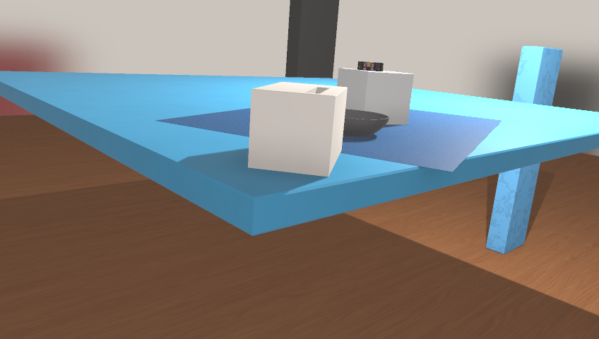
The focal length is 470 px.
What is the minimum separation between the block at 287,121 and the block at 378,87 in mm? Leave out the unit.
209

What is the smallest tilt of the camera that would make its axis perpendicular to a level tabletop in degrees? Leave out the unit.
76

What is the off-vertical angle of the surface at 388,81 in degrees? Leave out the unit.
0

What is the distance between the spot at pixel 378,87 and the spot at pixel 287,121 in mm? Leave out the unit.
350

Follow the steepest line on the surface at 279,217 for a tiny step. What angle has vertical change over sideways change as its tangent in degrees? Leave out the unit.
90

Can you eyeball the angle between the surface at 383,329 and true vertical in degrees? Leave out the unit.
90

